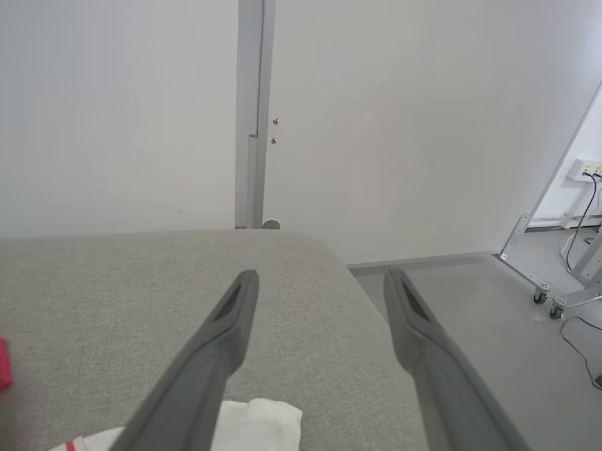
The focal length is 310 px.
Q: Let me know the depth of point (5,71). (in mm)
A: 414 mm
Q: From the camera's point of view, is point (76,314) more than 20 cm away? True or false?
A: true
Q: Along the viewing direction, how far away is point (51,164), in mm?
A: 489 mm
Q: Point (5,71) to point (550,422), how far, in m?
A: 1.211 m
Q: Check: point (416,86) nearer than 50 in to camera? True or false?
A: true
